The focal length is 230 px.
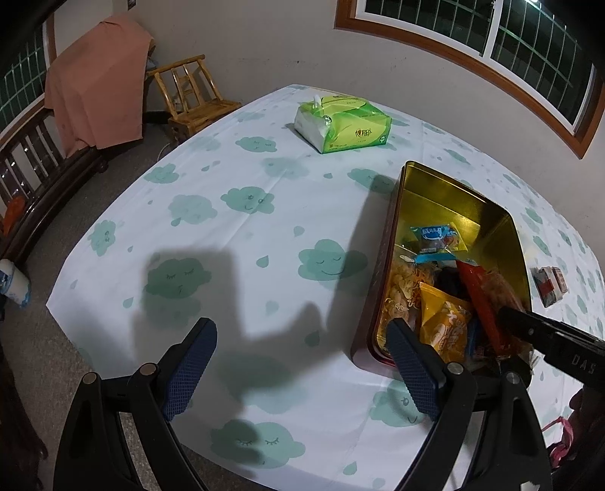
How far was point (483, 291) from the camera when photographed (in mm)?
156

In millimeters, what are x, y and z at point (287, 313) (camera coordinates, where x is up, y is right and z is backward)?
(-46, -11, -187)

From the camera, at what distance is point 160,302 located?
182 millimetres

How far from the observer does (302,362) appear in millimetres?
166

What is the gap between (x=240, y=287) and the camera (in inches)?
7.75

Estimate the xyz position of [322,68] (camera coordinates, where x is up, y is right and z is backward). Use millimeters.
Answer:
(995, 110, -933)

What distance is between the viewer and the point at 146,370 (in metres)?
0.063

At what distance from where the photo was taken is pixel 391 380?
0.159 meters

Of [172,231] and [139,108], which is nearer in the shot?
[172,231]

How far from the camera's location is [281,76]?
1040 mm

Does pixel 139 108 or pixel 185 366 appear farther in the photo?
pixel 139 108

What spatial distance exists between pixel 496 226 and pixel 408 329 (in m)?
0.283

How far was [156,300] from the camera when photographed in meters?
0.182

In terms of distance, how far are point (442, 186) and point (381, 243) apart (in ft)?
0.412

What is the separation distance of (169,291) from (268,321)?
0.097 meters

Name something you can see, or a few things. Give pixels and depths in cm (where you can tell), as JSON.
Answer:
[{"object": "pink cloth", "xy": [98, 79]}, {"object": "green tissue pack", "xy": [342, 123], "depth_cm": 29.4}, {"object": "wooden chair", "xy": [189, 98]}, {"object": "yellow packet", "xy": [444, 325], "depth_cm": 14.5}]

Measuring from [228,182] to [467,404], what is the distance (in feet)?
0.983

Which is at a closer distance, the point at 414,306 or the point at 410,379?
the point at 410,379
